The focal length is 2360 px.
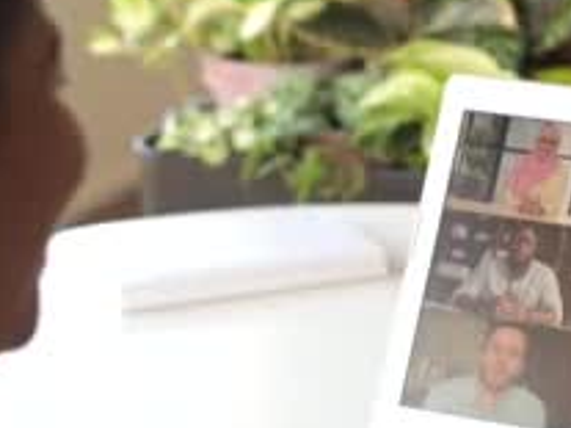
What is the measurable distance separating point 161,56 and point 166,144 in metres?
0.17

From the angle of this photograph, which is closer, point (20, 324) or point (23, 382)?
point (20, 324)

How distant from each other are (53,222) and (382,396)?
1.97ft

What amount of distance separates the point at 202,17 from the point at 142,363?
100 cm

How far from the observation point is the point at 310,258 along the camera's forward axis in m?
1.95

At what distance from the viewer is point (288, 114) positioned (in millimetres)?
2550

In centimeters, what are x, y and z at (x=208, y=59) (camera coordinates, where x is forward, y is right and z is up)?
(272, -9, 18)

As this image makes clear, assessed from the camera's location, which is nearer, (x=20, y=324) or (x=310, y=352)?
(x=20, y=324)

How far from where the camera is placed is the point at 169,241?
202cm

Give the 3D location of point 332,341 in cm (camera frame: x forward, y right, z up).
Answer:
(184, 4, -10)

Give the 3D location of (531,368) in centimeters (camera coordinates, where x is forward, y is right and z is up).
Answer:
(152, 16, -10)

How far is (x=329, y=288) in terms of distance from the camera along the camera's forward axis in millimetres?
1960

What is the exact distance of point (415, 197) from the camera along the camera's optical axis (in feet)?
8.26

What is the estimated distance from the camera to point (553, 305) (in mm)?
1514

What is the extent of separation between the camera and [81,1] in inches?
168

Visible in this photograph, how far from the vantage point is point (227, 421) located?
5.46ft

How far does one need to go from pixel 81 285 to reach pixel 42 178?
3.20ft

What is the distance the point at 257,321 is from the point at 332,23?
2.83 ft

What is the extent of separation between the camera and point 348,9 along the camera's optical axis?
8.86ft

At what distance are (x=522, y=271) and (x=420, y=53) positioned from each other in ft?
3.58
